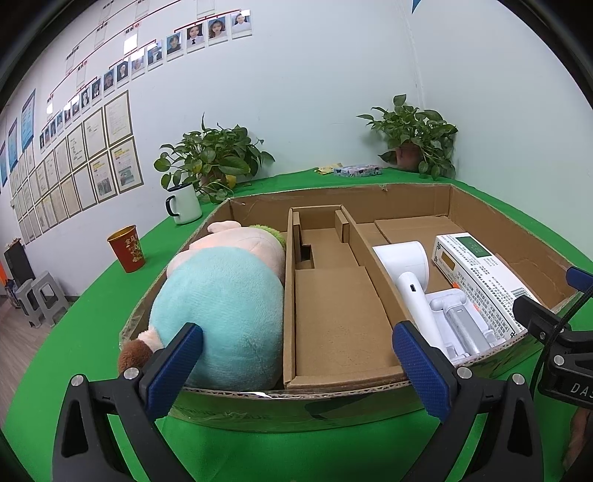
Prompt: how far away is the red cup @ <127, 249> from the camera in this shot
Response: Somewhere near 35.8 centimeters.

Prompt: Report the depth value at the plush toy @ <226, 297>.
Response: Depth: 11.8 centimeters.

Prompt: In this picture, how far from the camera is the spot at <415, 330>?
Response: That's 9.5 centimeters.

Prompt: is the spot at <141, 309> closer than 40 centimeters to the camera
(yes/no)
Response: yes

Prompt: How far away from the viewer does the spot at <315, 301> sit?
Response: Looks like 17.7 centimeters.

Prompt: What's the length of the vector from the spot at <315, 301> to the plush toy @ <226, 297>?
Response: Close to 8.0 centimeters.

